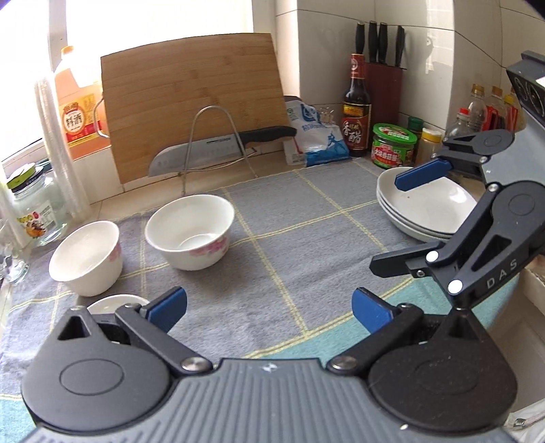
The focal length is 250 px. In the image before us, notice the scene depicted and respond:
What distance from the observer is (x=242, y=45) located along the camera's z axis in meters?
0.412

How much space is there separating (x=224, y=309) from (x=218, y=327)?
22mm

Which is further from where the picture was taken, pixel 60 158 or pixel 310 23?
pixel 310 23

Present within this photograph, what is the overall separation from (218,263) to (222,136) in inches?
9.69

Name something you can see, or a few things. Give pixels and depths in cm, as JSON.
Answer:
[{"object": "green-lidded jar", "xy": [393, 145], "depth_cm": 46.3}, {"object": "bamboo cutting board", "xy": [191, 99], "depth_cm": 40.4}, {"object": "grey checked mat", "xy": [273, 211], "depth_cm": 39.2}, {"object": "salt bag", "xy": [317, 140], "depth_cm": 50.5}, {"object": "dark sauce bottle", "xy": [356, 109], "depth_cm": 48.9}, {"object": "cleaver", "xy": [211, 150], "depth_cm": 44.0}]

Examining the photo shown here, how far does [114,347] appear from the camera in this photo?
0.196 feet

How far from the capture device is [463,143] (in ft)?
0.529

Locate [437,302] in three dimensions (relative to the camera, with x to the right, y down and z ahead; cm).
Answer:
(19.3, 8.4, 23.8)

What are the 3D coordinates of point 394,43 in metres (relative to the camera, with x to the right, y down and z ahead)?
(0.315, -0.468, 0.454)

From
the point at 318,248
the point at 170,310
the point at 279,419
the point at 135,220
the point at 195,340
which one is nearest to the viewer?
the point at 279,419

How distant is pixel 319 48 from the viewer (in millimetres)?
484

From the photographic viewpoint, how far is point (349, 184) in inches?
17.81

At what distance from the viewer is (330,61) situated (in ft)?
1.688

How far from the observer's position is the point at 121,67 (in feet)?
1.072

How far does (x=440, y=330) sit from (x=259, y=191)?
396 millimetres

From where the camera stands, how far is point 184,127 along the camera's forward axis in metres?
0.412

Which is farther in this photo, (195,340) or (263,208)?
(263,208)

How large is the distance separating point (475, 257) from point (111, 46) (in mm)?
711
